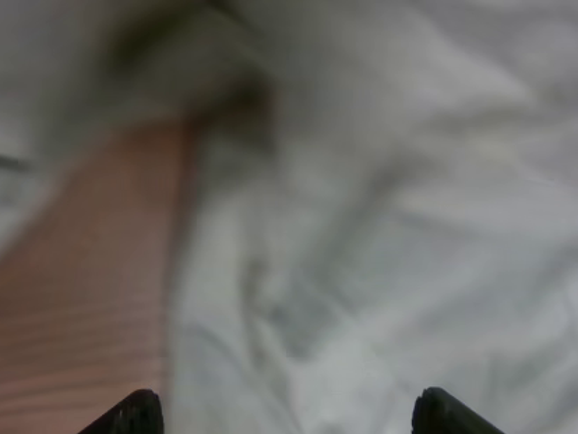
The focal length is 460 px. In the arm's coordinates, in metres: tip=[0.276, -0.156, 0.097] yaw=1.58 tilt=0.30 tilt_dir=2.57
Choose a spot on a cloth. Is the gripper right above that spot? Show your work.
Cloth: at (458, 237)
Going straight down, the gripper lands at: (247, 279)
Gap right in the image ≈ 0.096 m
Gap up in the image ≈ 0.018 m
Image right, in the arm's axes = (cos(yaw), sin(yaw)) = (cos(1.58), sin(1.58)) = (-0.009, 1.000)
Image up, in the arm's axes = (-sin(yaw), cos(yaw)) = (-1.000, -0.009)
Move = gap right × image right + gap up × image up = 0.096 × (-0.009, 1.000) + 0.018 × (-1.000, -0.009) = (-0.019, 0.096) m
Target = tip + move = (0.276, -0.156) + (-0.019, 0.096) = (0.257, -0.060) m
Length of the move = √((-0.019)² + 0.096²) = 0.098 m
Lined up (within 0.02 m)? 0.098 ≥ 0.02, so no
